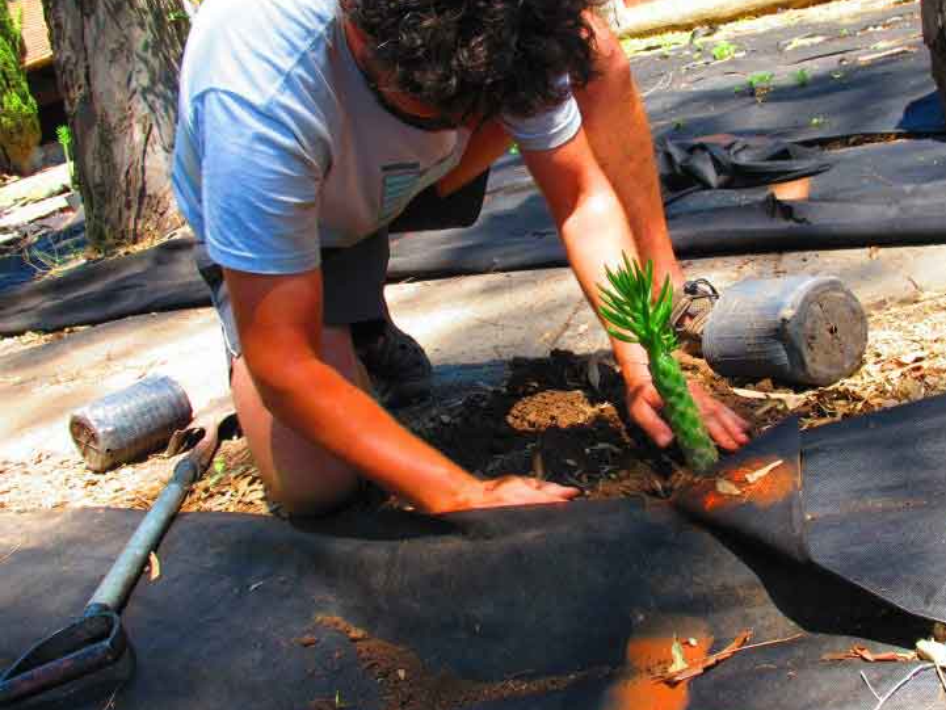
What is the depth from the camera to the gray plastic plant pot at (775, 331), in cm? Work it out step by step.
Edges: (701, 331), (868, 331)
Physical span across the view ≈ 39.0 cm
Span in the image = 868 − 701 = 167 px
Focal length ≈ 1100 px
Depth = focal length × physical span / span in the image = 1100 × 39.0 / 167 = 256.9 cm
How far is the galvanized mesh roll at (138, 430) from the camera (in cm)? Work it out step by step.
Edges: (77, 448), (188, 396)
Physical span across the view ≈ 35.6 cm
Span in the image = √((188 − 77)² + (448 − 396)²) = 123 px
Depth = focal length × physical span / span in the image = 1100 × 35.6 / 123 = 318.4 cm
